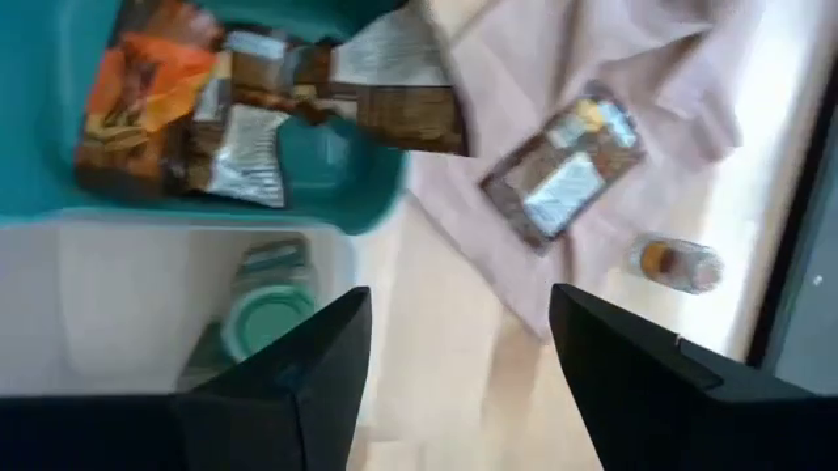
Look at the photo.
Suppose the planner mirrors the frame horizontally. Which side, right or left, holds the packet seen at <547, 181>?
Left

Which half of the picture (right or left) would you mask so that the part of the beige-pink cloth seen at <661, 47> stays visible?
Left

